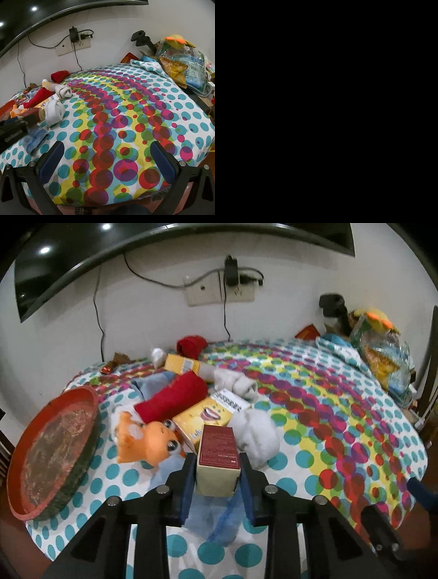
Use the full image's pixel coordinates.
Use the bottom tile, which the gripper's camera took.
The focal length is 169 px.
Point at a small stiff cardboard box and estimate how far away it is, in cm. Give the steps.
Pixel: (218, 459)
Opposite edges: (197, 459), (238, 462)
Span in the image = √((238 - 197)² + (462 - 459)²) = 41 px
True span ≈ 2.5 cm
Depth = focal length · true span / span in the image = 169 · 2.5 / 41 = 10.3 cm
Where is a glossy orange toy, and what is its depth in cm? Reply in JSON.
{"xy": [149, 442], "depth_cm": 15.7}
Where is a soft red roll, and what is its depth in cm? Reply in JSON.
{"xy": [175, 398], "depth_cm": 20.8}
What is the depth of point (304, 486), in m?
0.147
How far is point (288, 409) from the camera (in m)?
0.230
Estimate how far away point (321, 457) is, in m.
0.167
